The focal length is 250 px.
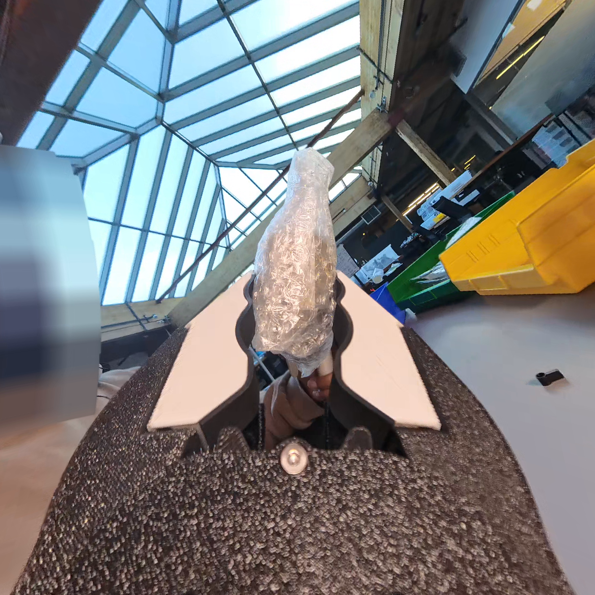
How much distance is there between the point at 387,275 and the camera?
269.7 cm

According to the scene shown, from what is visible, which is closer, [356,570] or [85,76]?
[356,570]

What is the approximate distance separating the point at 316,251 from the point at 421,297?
534 mm

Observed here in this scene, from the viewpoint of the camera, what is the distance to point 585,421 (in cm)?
16.0

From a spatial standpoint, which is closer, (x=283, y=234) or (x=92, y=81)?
(x=283, y=234)

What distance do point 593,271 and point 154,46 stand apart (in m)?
5.214

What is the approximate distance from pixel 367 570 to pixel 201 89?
229.61 inches

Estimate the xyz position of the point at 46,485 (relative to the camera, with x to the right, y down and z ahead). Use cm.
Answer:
(-22.6, 16.9, 22.5)

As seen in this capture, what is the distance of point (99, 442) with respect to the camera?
5.8 centimetres

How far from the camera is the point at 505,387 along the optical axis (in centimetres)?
23.1

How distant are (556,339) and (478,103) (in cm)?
692.4

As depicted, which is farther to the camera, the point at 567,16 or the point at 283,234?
the point at 567,16

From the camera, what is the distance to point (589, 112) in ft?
12.132

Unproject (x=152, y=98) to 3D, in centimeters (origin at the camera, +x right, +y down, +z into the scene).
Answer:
(-230.2, -316.3, 396.6)

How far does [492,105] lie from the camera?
4.768 m

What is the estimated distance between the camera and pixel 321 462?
0.051 m

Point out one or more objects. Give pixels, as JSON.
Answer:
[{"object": "glass roof", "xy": [160, 96]}]

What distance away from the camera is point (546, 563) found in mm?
42
